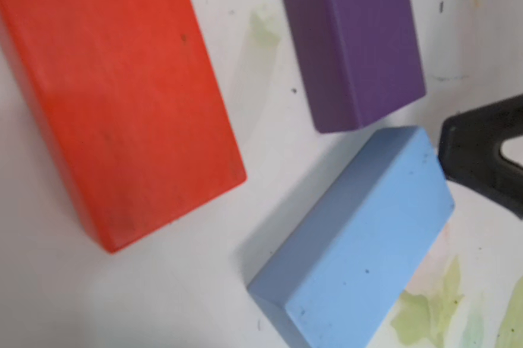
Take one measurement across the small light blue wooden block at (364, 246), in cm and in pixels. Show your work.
Physical size ≈ 3.1 cm
Edge pixels: (314, 205), (407, 281)
Size in the image = √((407 - 314)² + (281 - 205)²) = 120 px
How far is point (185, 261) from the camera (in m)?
0.089
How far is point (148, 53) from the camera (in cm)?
6.5
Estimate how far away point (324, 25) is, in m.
0.090
